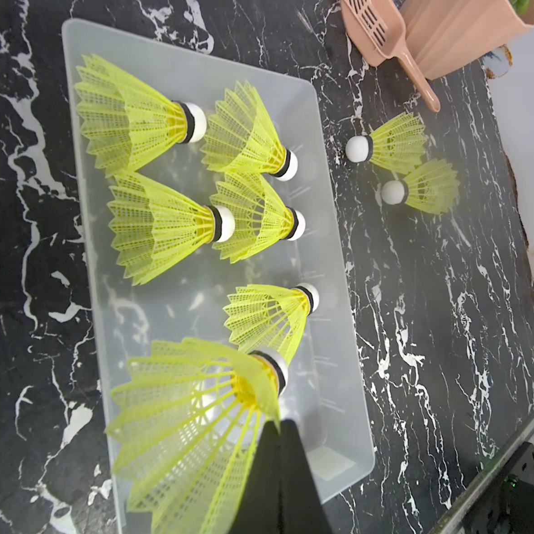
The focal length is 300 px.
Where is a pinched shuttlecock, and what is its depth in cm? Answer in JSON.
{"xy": [135, 123], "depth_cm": 17.1}
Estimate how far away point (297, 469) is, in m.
0.073
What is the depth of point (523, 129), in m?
0.576
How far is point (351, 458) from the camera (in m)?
0.242
